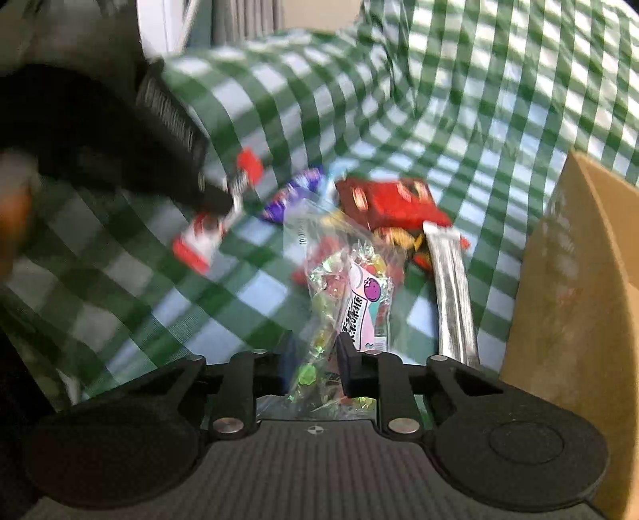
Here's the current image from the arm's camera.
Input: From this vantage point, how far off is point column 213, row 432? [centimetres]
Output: 5.3 cm
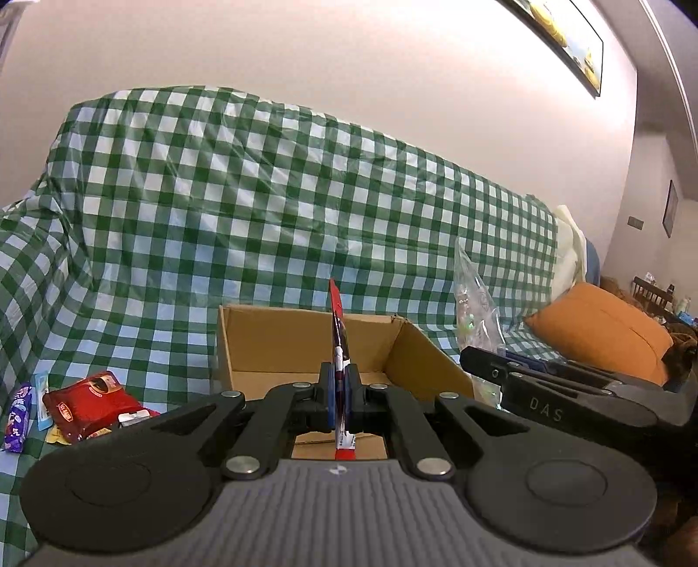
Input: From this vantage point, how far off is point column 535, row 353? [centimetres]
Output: 79.6 cm
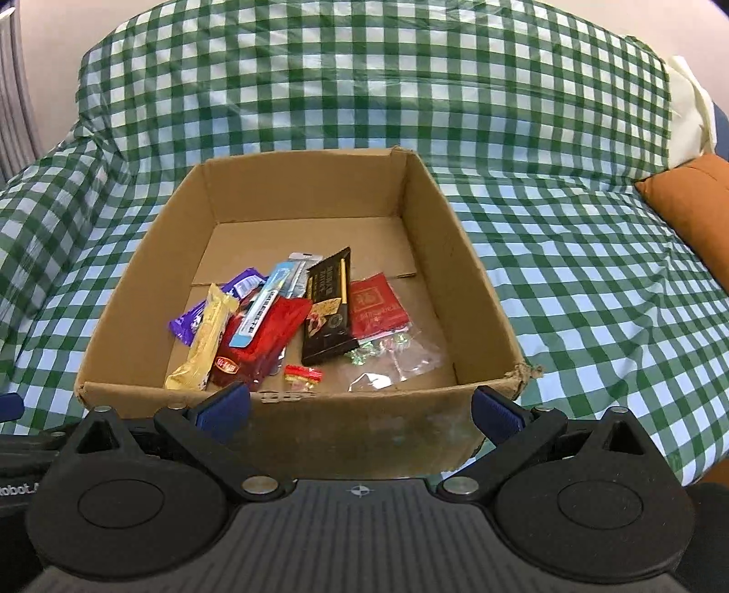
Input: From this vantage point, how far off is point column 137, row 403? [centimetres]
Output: 14.6 cm
